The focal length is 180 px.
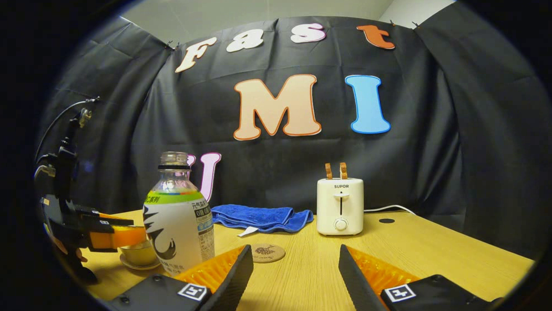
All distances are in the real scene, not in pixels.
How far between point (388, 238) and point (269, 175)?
0.532 metres

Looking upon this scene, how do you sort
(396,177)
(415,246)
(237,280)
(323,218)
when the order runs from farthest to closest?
(396,177)
(323,218)
(415,246)
(237,280)

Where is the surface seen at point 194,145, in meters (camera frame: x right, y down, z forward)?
(-0.417, -0.063, 0.844)

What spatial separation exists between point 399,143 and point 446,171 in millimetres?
269

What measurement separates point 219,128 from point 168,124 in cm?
34.7

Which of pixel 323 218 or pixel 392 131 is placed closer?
pixel 323 218

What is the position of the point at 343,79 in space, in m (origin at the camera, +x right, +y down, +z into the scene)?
(0.284, -0.394, 0.691)

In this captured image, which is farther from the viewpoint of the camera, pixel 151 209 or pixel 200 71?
pixel 200 71

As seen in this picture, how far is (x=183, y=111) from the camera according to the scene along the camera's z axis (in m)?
0.877

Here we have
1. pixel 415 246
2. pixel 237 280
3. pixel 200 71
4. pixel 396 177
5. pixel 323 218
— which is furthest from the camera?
pixel 200 71

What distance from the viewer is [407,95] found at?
0.593 meters

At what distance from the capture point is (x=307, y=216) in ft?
1.965

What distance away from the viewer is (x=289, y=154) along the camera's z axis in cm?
73.4

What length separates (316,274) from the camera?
242 millimetres

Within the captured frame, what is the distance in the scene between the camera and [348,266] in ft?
0.339

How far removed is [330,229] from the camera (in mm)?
420

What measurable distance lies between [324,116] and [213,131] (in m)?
0.517

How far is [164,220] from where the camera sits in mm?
105

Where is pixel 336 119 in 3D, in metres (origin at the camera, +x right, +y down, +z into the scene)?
(0.243, -0.171, 0.693)

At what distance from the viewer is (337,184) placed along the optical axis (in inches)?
16.64

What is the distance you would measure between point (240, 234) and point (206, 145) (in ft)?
1.765

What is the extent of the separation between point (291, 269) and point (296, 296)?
0.089 metres
